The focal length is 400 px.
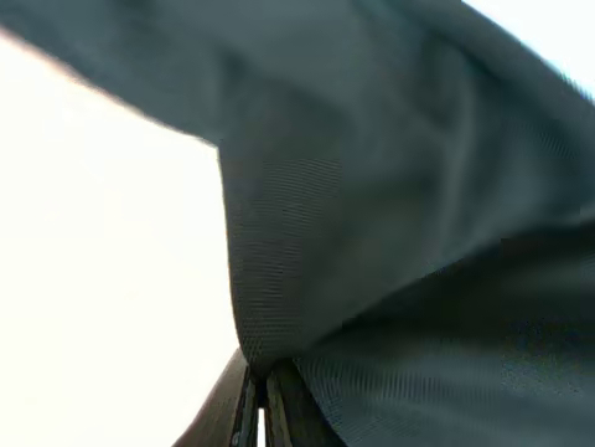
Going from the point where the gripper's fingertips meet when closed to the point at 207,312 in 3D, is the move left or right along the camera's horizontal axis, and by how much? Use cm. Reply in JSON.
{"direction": "left", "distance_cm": 3.4}

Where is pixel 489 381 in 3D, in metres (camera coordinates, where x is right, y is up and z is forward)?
(0.068, -0.056, 0.149)

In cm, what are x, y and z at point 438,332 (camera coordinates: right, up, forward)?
(5.0, -3.9, 14.9)

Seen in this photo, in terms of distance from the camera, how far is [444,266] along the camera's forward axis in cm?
15.2

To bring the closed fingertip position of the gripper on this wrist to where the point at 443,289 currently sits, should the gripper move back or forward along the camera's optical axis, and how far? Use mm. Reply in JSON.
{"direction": "forward", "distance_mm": 56}

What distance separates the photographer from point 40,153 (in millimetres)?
179

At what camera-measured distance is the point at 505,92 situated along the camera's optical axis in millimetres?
144

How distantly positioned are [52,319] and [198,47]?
0.533 ft

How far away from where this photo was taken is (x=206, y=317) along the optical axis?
19.0cm

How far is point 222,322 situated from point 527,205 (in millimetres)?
134

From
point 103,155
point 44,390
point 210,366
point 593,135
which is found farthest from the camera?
point 44,390

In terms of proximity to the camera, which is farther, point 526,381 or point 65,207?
point 65,207

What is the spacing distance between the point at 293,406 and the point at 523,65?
0.134 metres

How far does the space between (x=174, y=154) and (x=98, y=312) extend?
96mm

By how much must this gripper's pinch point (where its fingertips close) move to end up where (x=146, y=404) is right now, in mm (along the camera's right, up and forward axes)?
(-73, -64, 118)

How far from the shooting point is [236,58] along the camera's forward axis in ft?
0.500

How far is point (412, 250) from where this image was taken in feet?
0.498

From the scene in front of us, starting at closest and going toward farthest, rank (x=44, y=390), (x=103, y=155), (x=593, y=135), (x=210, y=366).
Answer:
1. (x=593, y=135)
2. (x=103, y=155)
3. (x=210, y=366)
4. (x=44, y=390)

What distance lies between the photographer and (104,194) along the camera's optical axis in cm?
18.0

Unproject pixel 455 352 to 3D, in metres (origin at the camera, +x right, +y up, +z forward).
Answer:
(0.056, -0.046, 0.148)

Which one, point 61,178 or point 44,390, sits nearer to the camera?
point 61,178

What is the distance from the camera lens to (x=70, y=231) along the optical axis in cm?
18.8

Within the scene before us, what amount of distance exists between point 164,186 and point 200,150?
0.024 m

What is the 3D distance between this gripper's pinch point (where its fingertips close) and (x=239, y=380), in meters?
0.022

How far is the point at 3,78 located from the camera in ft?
0.560

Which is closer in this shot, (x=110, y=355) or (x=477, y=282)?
(x=477, y=282)

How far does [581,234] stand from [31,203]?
0.233m
